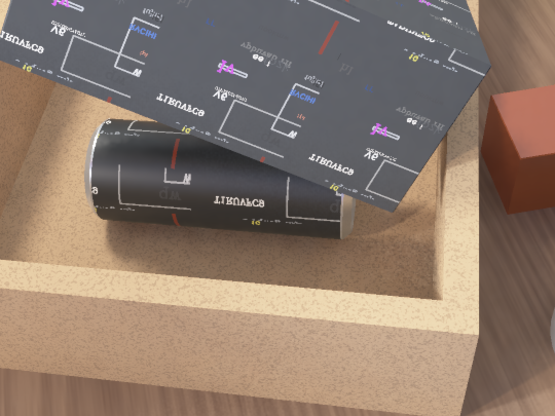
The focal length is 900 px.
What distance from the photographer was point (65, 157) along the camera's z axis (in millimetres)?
513

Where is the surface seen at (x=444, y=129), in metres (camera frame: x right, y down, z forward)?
(0.070, -0.033, 0.380)

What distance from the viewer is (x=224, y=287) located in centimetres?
36.8

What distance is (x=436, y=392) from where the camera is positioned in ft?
1.283

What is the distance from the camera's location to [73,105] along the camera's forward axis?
21.20 inches

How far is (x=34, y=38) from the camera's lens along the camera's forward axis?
1.173 feet

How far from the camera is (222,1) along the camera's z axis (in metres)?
0.347

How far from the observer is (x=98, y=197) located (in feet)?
1.472

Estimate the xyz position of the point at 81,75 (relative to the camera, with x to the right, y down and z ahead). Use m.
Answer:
(-0.081, -0.055, 0.367)

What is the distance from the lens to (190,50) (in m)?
0.360
